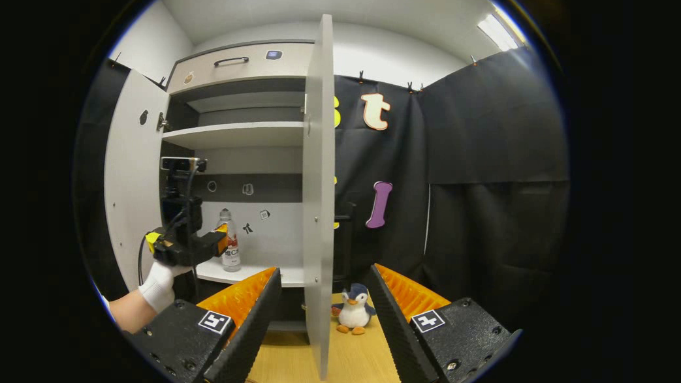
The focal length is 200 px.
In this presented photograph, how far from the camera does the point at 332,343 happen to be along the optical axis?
48.1 cm

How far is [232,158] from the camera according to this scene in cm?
67.5

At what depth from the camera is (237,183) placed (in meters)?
0.688

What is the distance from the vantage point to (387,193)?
3.651 feet

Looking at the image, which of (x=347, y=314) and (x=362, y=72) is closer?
(x=347, y=314)

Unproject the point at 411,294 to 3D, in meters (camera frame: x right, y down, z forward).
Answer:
(0.045, 0.070, 0.098)

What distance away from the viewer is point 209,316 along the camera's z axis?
55 millimetres

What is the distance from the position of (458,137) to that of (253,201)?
3.480 feet

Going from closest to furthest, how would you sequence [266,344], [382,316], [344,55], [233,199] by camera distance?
[382,316] → [266,344] → [233,199] → [344,55]

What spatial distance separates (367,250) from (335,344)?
695mm

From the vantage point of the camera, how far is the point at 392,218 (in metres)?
1.136

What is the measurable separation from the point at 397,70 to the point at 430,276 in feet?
5.213

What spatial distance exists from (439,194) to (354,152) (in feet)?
1.900

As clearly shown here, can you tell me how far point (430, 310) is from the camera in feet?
0.233

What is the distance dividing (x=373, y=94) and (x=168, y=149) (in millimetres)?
1103

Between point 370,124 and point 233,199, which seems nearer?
point 233,199

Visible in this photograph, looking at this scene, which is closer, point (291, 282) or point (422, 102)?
point (291, 282)

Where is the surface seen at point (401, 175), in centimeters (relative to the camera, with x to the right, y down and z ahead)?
(35.8, -11.1, 112.3)

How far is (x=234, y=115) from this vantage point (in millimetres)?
675

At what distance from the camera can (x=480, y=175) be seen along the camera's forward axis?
30.39 inches

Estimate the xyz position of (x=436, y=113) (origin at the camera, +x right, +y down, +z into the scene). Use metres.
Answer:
(0.592, -0.540, 0.985)

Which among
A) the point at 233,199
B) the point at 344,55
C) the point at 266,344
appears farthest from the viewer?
the point at 344,55

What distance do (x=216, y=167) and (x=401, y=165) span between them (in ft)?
3.173
